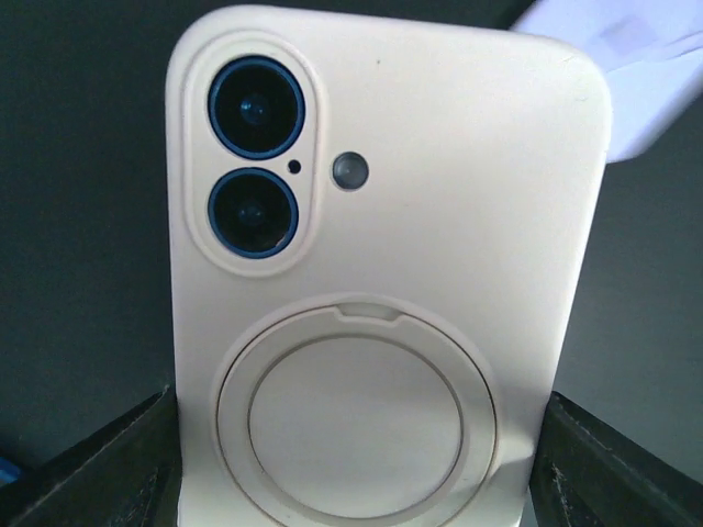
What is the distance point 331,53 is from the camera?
2.66 inches

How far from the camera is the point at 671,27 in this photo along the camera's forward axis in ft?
0.615

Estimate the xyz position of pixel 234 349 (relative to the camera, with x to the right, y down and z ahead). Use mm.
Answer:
(-21, 15, 78)

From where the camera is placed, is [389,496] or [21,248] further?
[21,248]

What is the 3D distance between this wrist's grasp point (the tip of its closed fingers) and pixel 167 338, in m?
0.120

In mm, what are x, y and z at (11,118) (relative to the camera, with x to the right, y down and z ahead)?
(-135, -59, 169)

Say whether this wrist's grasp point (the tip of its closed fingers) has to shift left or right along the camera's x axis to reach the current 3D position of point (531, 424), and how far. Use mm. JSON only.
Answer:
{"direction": "right", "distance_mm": 33}

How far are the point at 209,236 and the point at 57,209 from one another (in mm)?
141

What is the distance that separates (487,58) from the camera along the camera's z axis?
68 millimetres

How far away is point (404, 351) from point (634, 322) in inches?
7.28

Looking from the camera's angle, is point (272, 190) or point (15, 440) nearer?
point (272, 190)

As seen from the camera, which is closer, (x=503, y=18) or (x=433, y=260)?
(x=433, y=260)

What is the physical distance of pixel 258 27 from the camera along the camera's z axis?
66mm

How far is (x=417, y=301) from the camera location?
0.076m

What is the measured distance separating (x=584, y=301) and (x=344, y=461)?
168mm

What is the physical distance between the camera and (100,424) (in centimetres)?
18.6

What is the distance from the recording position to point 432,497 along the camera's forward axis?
0.271 ft

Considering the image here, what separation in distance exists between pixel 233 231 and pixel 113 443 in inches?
1.47

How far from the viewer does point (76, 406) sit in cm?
18.4

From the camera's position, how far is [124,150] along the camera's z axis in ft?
0.574

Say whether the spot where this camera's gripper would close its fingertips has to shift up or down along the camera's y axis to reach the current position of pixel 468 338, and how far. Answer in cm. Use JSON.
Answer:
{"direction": "up", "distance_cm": 2.0}

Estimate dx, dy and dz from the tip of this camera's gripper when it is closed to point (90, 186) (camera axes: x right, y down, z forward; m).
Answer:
(-0.108, -0.066, 0.079)

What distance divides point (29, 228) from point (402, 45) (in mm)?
177

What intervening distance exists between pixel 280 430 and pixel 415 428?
2.5 centimetres

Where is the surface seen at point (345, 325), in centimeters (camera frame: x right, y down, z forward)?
(-0.1, 1.0, 7.6)
